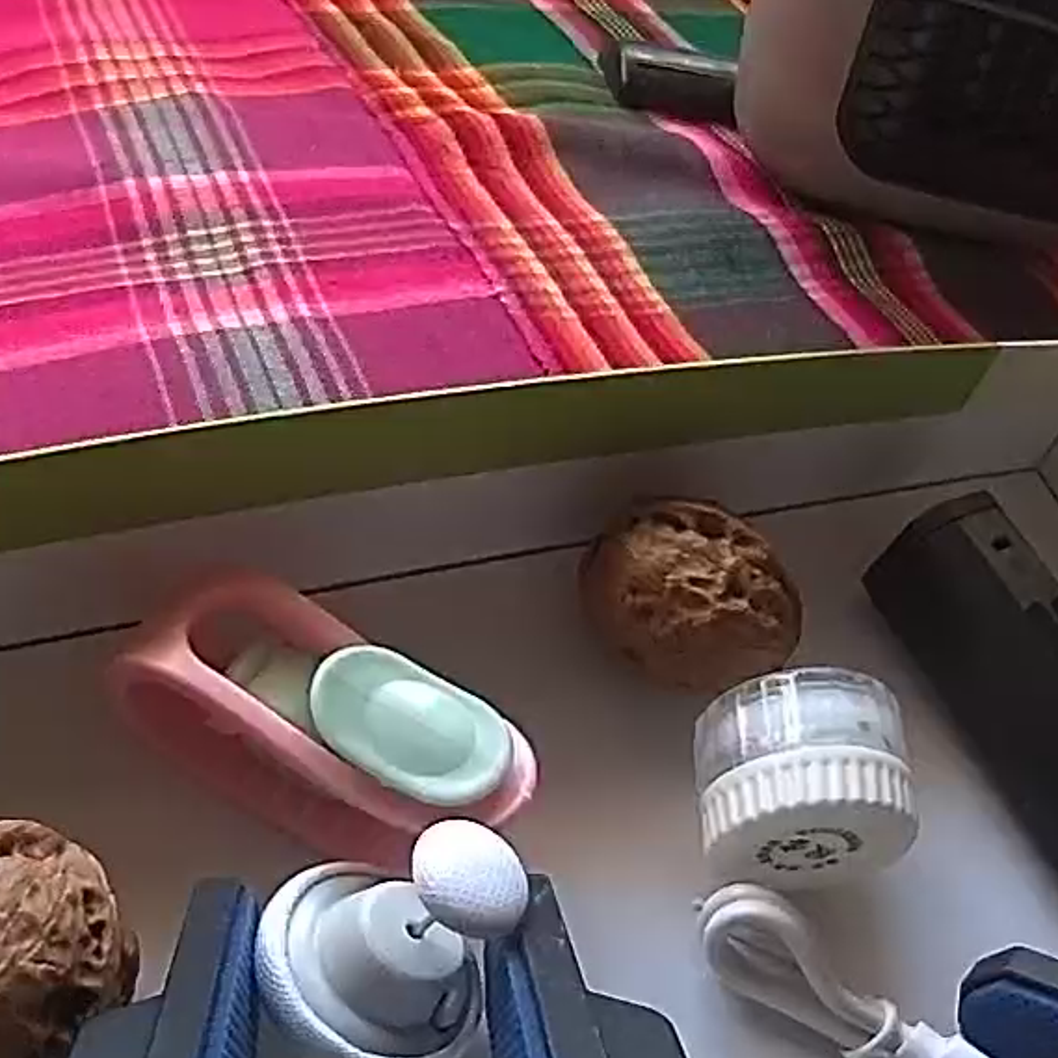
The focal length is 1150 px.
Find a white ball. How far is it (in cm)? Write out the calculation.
Position in the image: (471, 874)
Endpoints: (423, 832), (516, 925)
Size in pixels = √((516 - 423)² + (925 - 832)²) = 132 px
Actual size ≈ 1.2 cm
Depth = focal length · actual size / size in pixels = 1150 · 1.2 / 132 = 10.5 cm
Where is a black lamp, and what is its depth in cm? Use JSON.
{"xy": [1038, 707], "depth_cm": 14.0}
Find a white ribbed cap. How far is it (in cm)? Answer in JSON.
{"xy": [806, 781], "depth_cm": 12.1}
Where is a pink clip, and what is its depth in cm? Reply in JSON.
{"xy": [331, 726], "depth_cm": 12.0}
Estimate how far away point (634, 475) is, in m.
0.156
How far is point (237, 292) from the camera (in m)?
0.191
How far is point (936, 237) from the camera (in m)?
0.232
